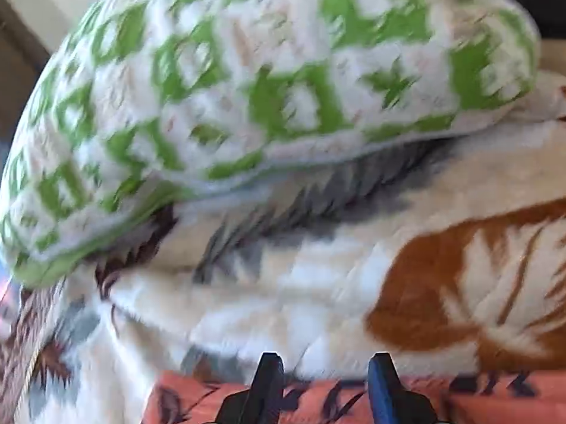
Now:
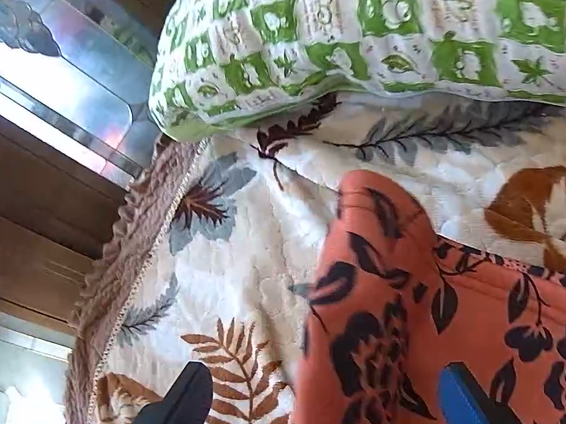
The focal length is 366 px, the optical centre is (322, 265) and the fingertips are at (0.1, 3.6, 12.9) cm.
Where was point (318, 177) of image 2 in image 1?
[147, 317]
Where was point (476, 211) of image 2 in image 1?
[351, 321]
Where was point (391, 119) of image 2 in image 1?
[232, 223]
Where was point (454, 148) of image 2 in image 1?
[312, 239]
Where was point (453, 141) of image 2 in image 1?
[311, 229]
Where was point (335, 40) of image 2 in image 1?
[132, 123]
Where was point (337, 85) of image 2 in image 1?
[166, 193]
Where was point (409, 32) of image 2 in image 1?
[212, 83]
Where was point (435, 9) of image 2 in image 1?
[241, 40]
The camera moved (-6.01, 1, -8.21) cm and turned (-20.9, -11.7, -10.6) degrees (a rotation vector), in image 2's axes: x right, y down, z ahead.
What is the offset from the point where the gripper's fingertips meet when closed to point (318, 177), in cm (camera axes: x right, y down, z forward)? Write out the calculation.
Match in image 1: (147, 317)
Lens distortion: too large to triangulate
Estimated depth ≈ 31.4 cm
Right of the camera ≈ -0.3 cm
Down from the camera ≈ -7.7 cm
From the fingertips = (right, down, depth) − fingertips = (-0.3, -7.7, 31.4) − (0.1, 3.6, 12.9) = (-0.4, -11.3, 18.5) cm
Would the fingertips close on that exact spot? no
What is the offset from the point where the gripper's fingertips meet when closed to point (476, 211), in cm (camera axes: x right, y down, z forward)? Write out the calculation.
Match in image 1: (351, 321)
Lens distortion: too large to triangulate
Estimated depth ≈ 22.9 cm
Right of the camera ≈ 10.4 cm
Down from the camera ≈ -3.7 cm
From the fingertips = (right, down, depth) − fingertips = (10.4, -3.7, 22.9) − (0.1, 3.6, 12.9) = (10.3, -7.3, 10.0) cm
Would the fingertips close on that exact spot? no
